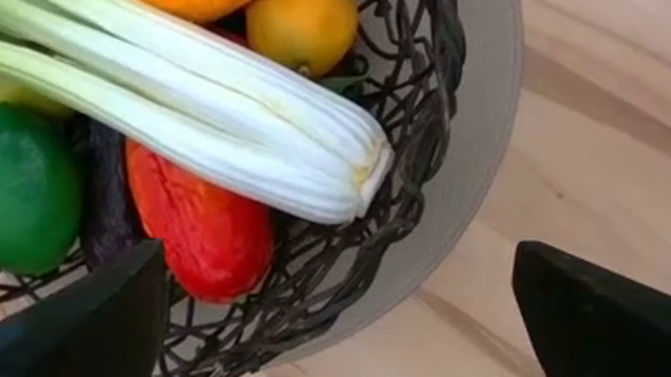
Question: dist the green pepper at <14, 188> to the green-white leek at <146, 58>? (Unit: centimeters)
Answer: 9.4cm

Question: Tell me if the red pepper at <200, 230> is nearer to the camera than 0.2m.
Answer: No

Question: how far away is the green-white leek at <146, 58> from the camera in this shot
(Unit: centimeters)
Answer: 23.8cm

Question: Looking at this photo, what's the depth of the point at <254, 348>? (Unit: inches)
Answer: 8.2in

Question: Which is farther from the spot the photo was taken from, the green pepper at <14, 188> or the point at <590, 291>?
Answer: The green pepper at <14, 188>

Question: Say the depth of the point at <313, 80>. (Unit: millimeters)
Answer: 264mm

